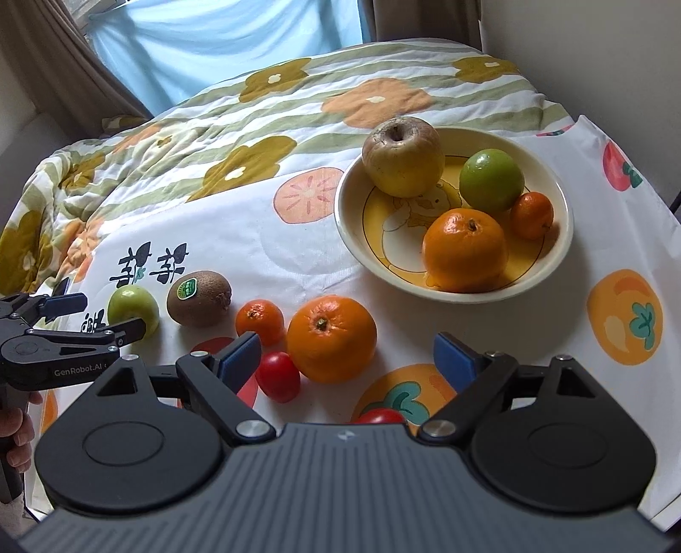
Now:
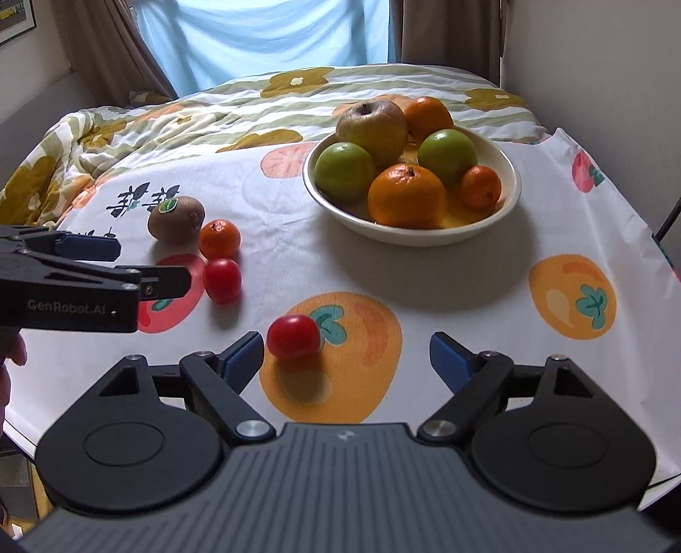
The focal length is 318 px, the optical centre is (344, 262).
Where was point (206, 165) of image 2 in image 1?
[211, 213]
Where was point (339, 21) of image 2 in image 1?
[304, 8]
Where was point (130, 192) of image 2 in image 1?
[131, 256]
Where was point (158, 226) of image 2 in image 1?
[181, 314]
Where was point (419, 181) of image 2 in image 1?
[482, 236]
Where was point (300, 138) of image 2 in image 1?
[294, 145]
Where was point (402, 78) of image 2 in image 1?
[384, 59]
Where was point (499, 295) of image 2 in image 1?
[564, 336]
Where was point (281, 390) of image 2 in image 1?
hidden
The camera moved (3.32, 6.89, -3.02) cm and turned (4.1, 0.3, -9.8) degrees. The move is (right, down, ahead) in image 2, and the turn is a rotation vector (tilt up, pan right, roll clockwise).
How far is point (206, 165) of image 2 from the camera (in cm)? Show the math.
Match in image 1: (211, 213)
Lens distortion: too large to triangulate
Depth ≈ 37.6 cm
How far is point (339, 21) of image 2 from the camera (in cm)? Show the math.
Match in image 1: (304, 8)
Lens distortion: too large to triangulate
Depth ≈ 121.2 cm
